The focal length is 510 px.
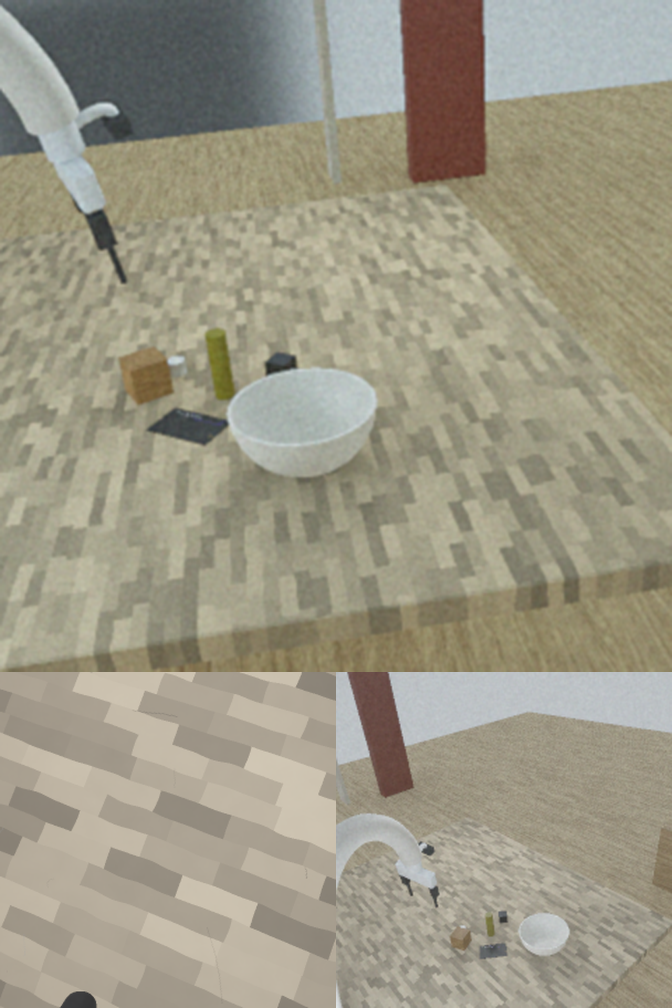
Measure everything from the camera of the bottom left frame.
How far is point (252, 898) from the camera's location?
28.8 centimetres

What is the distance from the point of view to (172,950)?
0.974 feet

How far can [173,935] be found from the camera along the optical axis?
0.30m

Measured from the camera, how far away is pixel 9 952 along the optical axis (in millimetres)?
321

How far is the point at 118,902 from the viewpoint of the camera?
0.31 metres

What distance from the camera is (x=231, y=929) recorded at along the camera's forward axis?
29.0cm
